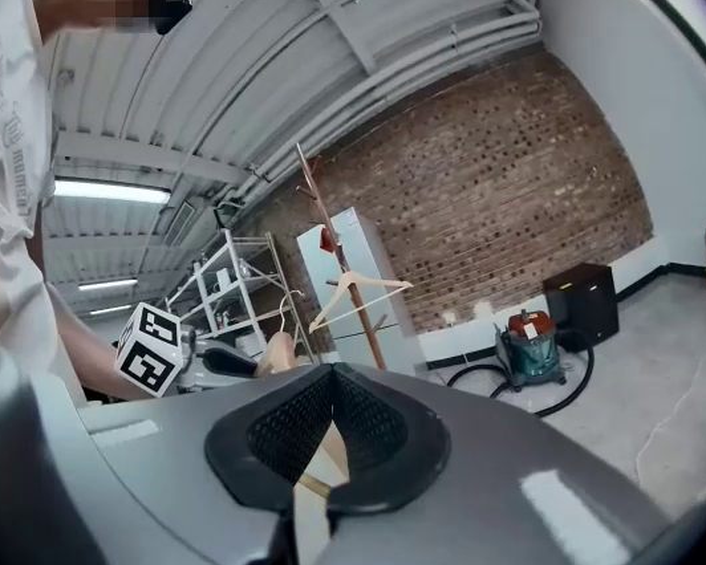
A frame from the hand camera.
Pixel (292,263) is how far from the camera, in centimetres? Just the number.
235.5
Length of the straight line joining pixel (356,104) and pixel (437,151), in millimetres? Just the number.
866
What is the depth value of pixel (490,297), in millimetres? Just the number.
1566
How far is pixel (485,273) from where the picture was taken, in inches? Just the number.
61.2
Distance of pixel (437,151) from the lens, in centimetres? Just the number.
151.9
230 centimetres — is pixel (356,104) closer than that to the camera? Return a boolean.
true
